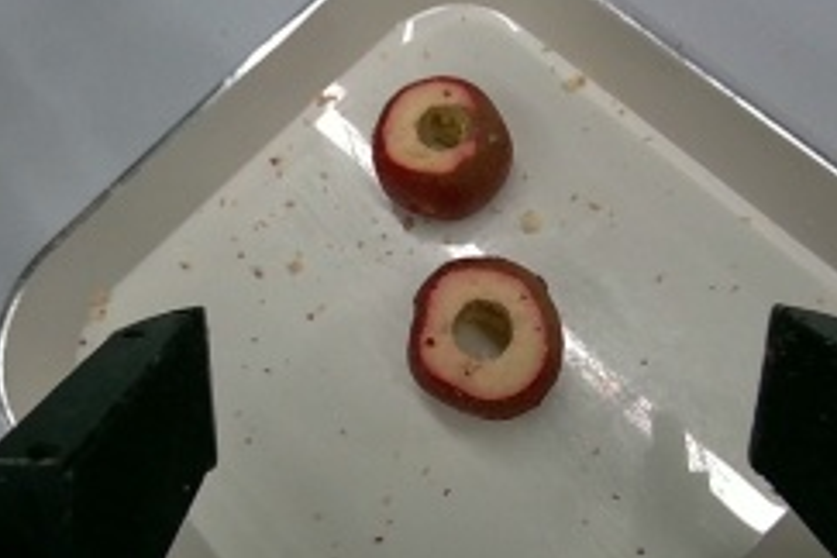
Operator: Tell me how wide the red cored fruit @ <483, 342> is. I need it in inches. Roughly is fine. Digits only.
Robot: 1
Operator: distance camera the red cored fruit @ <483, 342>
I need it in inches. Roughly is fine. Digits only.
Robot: 6
